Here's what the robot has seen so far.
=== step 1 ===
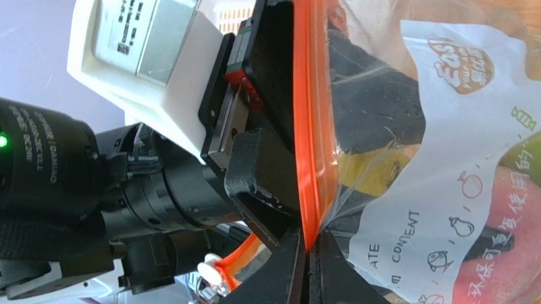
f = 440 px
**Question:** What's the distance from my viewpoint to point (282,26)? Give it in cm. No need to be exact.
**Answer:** About 19 cm.

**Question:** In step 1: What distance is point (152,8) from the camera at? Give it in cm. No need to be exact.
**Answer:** About 13 cm.

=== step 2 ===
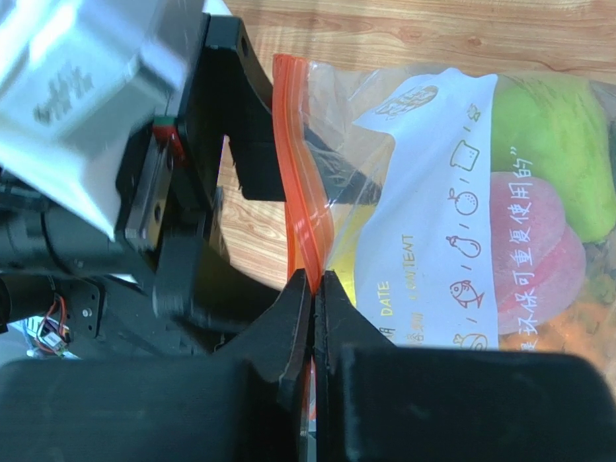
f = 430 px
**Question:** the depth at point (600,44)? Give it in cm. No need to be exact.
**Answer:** About 28 cm.

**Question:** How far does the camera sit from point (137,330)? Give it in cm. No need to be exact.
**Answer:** About 50 cm.

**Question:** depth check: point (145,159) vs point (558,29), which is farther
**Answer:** Point (558,29).

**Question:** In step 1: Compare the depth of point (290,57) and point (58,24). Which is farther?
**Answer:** Point (58,24).

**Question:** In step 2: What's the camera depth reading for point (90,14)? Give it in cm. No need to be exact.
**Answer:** About 8 cm.

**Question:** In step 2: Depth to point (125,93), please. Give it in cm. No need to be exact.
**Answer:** About 9 cm.

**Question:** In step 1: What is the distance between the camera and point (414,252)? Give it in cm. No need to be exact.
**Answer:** About 15 cm.

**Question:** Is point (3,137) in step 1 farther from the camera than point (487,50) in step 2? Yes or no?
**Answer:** No.

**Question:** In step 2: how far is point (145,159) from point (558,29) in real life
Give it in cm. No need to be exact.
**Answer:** About 30 cm.

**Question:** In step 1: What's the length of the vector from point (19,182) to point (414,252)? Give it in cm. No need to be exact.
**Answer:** About 14 cm.

